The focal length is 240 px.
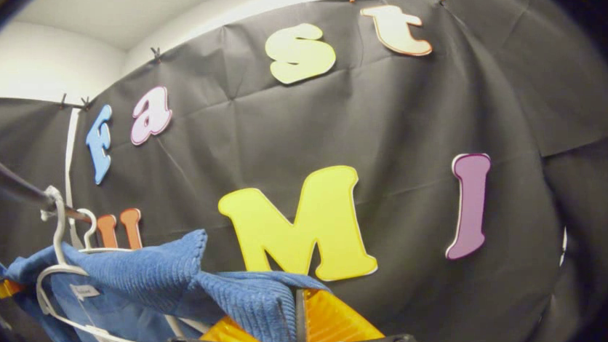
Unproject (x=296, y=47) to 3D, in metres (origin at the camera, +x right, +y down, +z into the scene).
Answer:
(-0.017, -0.443, 0.638)

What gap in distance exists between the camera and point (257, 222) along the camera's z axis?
0.554 meters

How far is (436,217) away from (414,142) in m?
0.209

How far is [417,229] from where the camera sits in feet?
1.563

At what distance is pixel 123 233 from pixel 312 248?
69.7cm

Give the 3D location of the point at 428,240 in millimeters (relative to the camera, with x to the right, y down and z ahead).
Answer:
(296, 178, 468)

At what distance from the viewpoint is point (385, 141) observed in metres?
0.530

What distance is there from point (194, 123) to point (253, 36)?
0.406m

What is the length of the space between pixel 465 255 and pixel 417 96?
0.479 m

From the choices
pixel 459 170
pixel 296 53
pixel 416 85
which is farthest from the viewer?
pixel 296 53

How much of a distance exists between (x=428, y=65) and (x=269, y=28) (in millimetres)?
540

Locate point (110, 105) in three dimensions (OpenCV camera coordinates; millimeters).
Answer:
(-860, -362, 734)

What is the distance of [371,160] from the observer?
0.529 meters

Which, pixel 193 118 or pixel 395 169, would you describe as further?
pixel 193 118

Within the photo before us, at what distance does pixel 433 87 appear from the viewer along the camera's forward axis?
52.9 cm

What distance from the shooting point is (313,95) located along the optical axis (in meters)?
0.601

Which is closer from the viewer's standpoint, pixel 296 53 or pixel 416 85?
pixel 416 85

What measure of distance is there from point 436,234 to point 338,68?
56.2 cm

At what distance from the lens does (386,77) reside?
56.1 cm

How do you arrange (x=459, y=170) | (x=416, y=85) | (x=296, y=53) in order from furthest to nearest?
1. (x=296, y=53)
2. (x=416, y=85)
3. (x=459, y=170)

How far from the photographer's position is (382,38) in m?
0.585

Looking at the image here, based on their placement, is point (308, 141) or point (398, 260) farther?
point (308, 141)

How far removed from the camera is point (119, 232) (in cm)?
63.7
